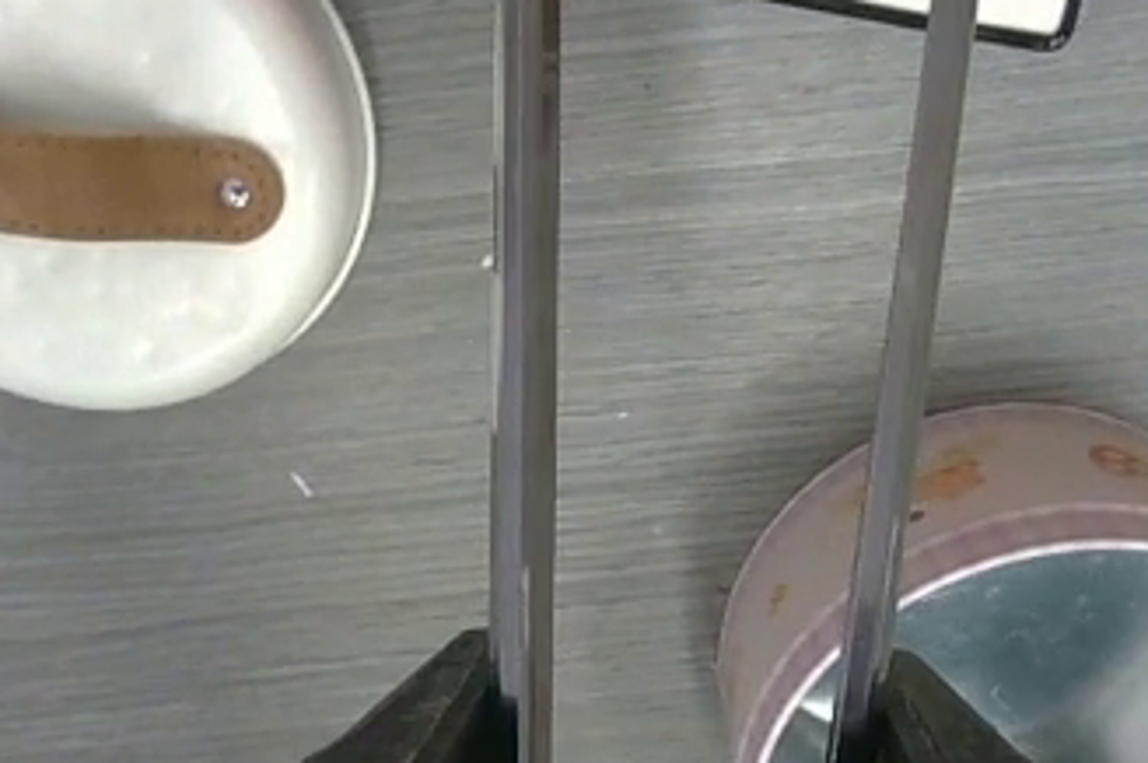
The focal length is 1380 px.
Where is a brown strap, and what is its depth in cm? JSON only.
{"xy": [85, 187], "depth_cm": 24.4}
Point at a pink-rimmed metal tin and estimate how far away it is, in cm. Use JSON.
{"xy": [1090, 589], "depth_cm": 33.6}
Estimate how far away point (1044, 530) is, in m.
0.261
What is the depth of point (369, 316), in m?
0.298
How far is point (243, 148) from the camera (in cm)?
25.6
